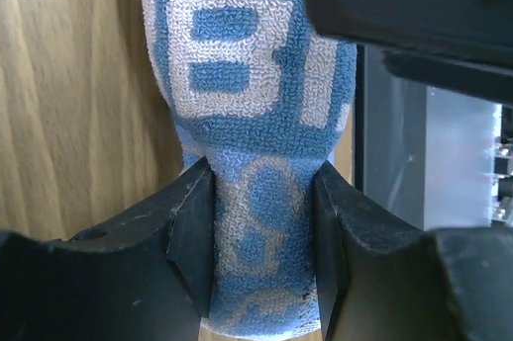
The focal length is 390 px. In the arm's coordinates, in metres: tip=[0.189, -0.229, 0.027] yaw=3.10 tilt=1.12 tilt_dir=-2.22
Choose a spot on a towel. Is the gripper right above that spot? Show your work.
Towel: pixel (258, 88)
Spot straight below the gripper: (224, 154)
Error right in the picture ≈ -0.032 m (measured in the arm's xy plane; from this camera angle, the point appears right of the landing spot)
Error up in the picture ≈ 0.027 m
Picture right, in the arm's axes = (cos(yaw), sin(yaw)) = (cos(3.10), sin(3.10)) = (-0.999, 0.042)
Picture up, in the arm's axes = (-sin(yaw), cos(yaw)) = (-0.042, -0.999)
Move = error right × picture right + error up × picture up = -0.032 × (-0.999, 0.042) + 0.027 × (-0.042, -0.999) = (0.031, -0.028) m
Target = tip + move = (0.189, -0.229) + (0.031, -0.028) = (0.220, -0.257) m
Length of the move = √(0.031² + (-0.028)²) = 0.042 m
Lined up (within 0.02 m)? 0.042 ≥ 0.02, so no
